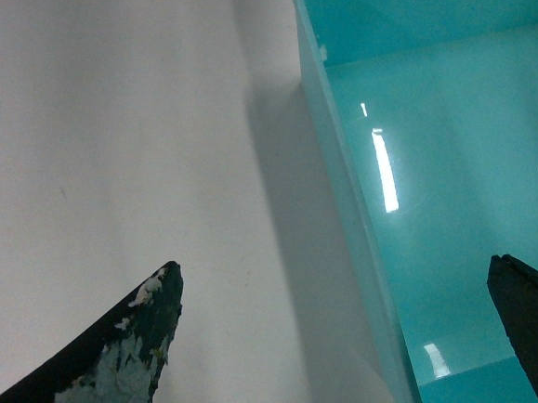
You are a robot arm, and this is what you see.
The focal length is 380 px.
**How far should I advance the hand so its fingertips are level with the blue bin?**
It's 20.6 cm.

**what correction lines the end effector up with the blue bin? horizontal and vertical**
About 9.8 cm right and 0.7 cm up.

